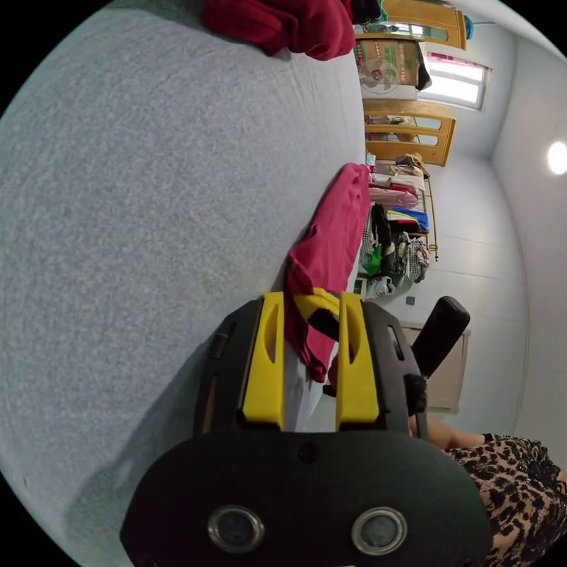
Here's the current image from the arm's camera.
**Question:** What's the range from the camera to point x=264, y=210 (cm)?
**Answer:** Its depth is about 15.2 cm.

**Question:** Estimate how far from the lens point x=270, y=157 is. Report lengths in cm.
**Answer:** Estimated at 14.6 cm.

**Question:** How far is point x=346, y=190 located from point x=166, y=184 (cm)?
**Answer:** ~35.9 cm

**Question:** Tell me the distance from the viewpoint to point x=166, y=184. Report lengths in cm.
**Answer:** Looks like 7.6 cm.

**Question:** What's the depth to point x=171, y=149 (cm)?
**Answer:** I'd say 7.2 cm.

**Question:** Can you measure point x=427, y=172 to point x=270, y=157 (cm)?
**Answer:** About 332.1 cm.

**Question:** Estimate the camera's range to point x=346, y=190. Report lengths in cm.
**Answer:** The camera is 35.7 cm from point x=346, y=190.

**Question:** Estimate the real-world distance between point x=264, y=210 and point x=171, y=149. Report lengths in cm.
**Answer:** Around 8.8 cm, point to point.

